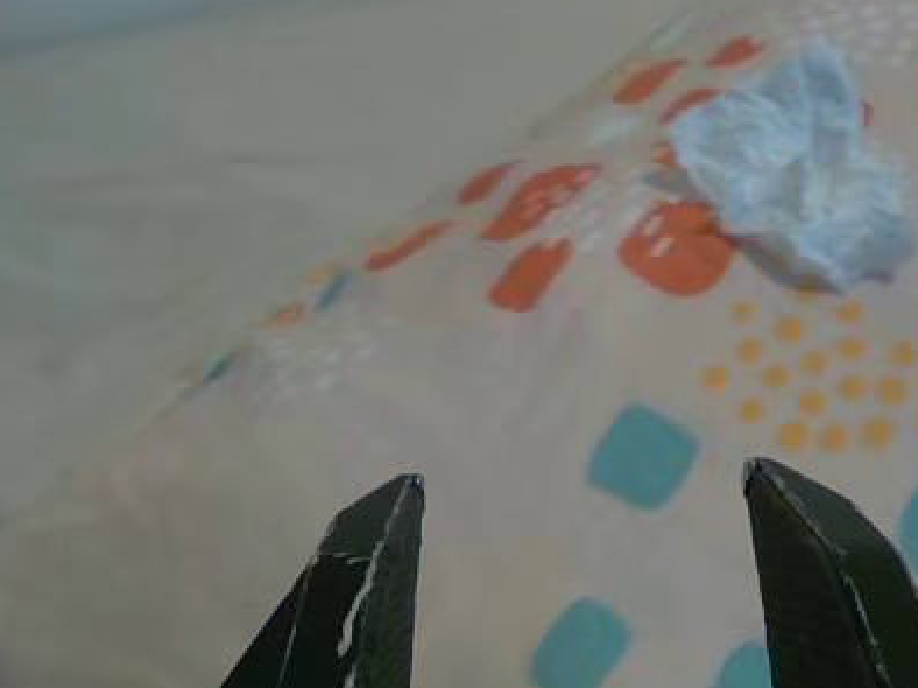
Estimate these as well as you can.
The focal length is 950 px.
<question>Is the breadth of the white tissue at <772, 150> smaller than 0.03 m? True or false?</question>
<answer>false</answer>
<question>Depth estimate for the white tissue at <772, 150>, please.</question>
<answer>About 263 mm from the camera.</answer>
